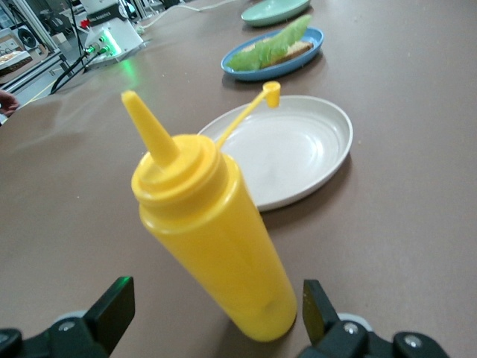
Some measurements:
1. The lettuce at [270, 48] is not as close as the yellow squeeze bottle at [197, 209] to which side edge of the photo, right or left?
Left
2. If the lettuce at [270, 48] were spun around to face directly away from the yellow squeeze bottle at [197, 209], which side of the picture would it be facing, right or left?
Right
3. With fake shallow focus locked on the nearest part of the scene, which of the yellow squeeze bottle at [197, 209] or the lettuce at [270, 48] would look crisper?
The yellow squeeze bottle
